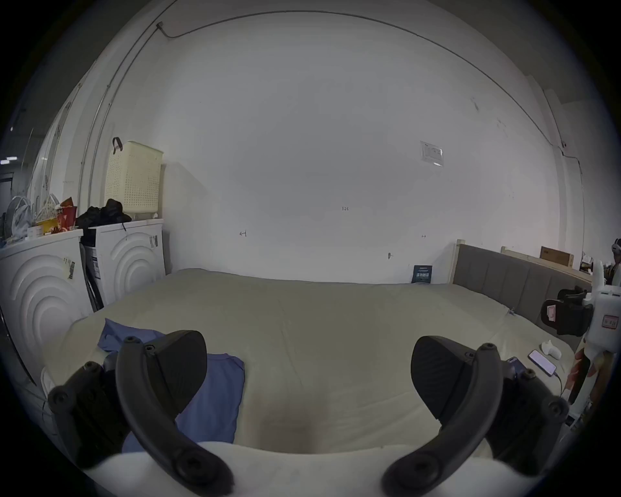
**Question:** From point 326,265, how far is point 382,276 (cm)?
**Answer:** 41.0 centimeters

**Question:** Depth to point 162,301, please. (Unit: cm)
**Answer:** 62.8 centimeters

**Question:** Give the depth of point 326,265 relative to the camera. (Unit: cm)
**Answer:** 119.4 centimeters

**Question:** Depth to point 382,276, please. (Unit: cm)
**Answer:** 122.1 centimeters

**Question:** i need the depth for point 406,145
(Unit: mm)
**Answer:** 1075 millimeters

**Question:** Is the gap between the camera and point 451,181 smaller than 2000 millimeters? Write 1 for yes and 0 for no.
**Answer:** 1

